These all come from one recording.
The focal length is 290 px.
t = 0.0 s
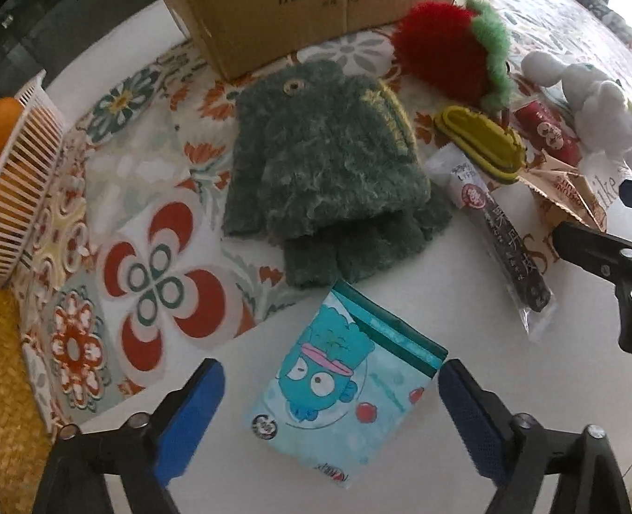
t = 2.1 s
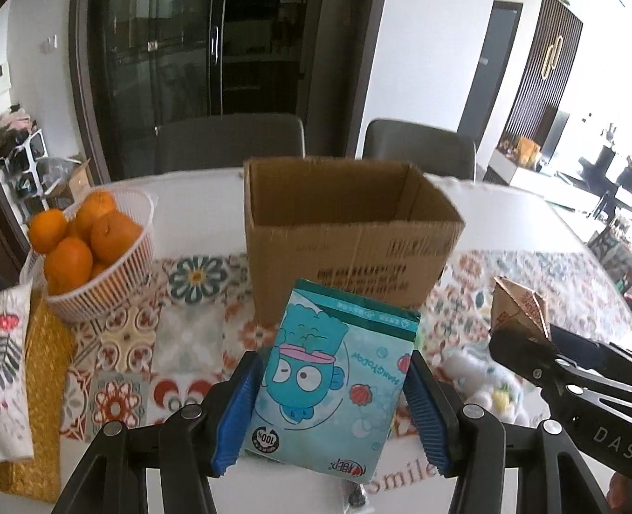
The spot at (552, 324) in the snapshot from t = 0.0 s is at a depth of 4.5 inches.
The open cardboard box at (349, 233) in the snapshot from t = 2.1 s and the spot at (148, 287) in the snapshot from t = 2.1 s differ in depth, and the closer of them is the open cardboard box at (349, 233) in the snapshot from t = 2.1 s.
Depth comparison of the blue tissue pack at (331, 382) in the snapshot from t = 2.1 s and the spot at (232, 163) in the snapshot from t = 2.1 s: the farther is the spot at (232, 163) in the snapshot from t = 2.1 s.
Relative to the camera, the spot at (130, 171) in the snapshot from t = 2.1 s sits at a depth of 56.9 inches.
